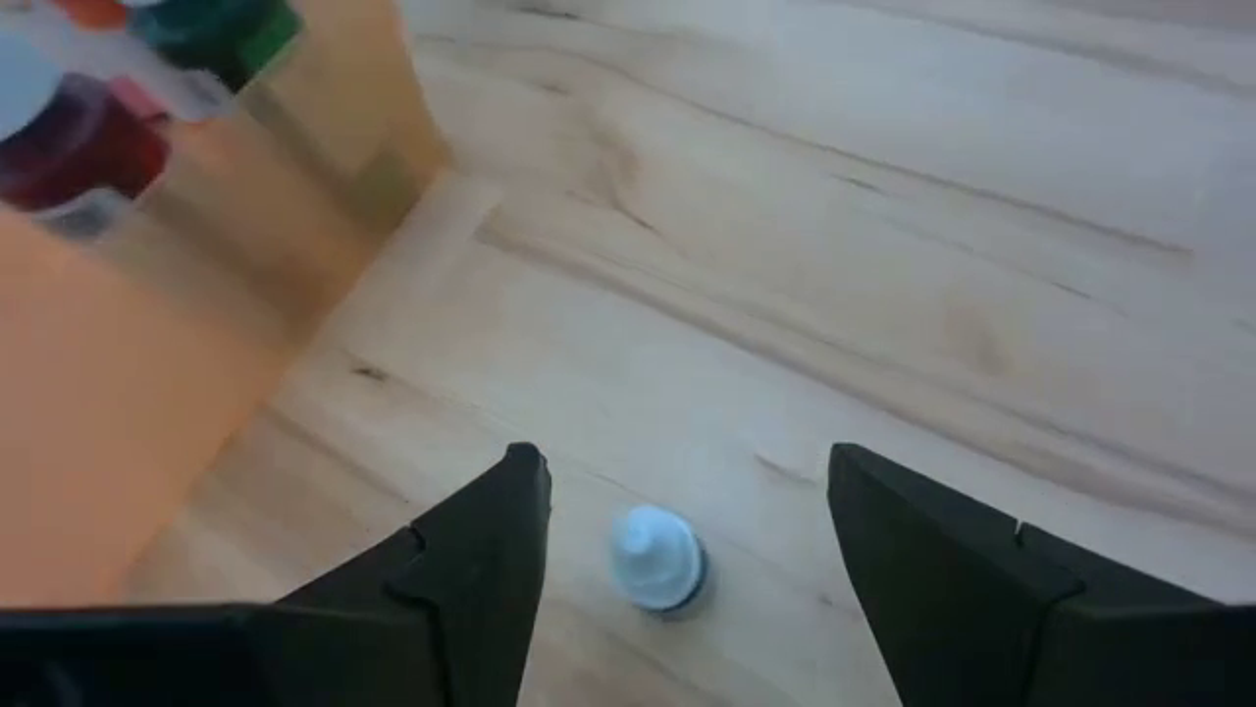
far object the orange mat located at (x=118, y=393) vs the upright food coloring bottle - the orange mat
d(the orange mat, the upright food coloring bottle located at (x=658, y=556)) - 139 mm
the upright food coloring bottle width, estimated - 17 mm
